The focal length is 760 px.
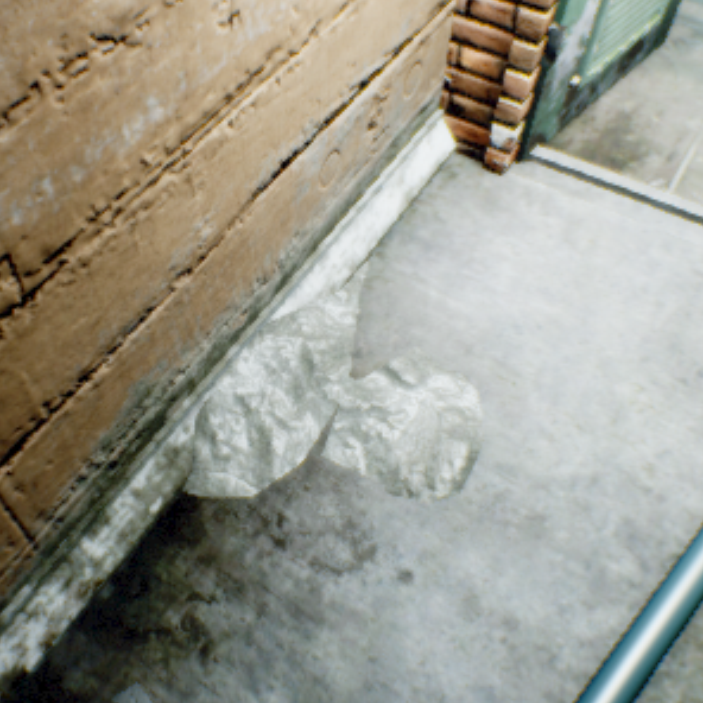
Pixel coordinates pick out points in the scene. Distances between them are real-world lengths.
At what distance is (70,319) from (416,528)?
43.8 inches

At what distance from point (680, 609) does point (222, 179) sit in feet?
4.90

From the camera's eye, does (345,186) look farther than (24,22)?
Yes

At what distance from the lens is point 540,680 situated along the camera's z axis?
1.90 meters

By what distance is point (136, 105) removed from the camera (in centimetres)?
134

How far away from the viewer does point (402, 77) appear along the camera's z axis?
2412mm

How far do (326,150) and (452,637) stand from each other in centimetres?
134

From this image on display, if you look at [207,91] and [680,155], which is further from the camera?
[680,155]

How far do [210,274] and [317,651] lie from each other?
0.97 m

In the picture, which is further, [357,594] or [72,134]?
[357,594]

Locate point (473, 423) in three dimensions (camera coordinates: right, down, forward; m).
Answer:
(0.34, 0.21, 2.28)

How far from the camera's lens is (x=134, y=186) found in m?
1.44

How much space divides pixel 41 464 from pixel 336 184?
1.23 meters

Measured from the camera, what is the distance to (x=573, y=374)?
2416mm

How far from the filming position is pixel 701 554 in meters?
2.01

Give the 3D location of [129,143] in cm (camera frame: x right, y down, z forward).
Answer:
(-42, -39, 137)

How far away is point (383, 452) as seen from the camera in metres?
2.21

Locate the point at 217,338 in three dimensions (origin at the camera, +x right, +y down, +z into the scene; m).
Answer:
(-0.38, -0.04, 2.09)

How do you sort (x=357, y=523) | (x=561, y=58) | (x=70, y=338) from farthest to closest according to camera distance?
1. (x=561, y=58)
2. (x=357, y=523)
3. (x=70, y=338)

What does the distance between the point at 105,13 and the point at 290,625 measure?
4.82ft

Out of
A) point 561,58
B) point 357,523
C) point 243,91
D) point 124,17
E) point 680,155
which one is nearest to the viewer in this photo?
point 124,17

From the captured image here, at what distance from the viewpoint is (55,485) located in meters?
1.69

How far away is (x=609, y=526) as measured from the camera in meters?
2.14
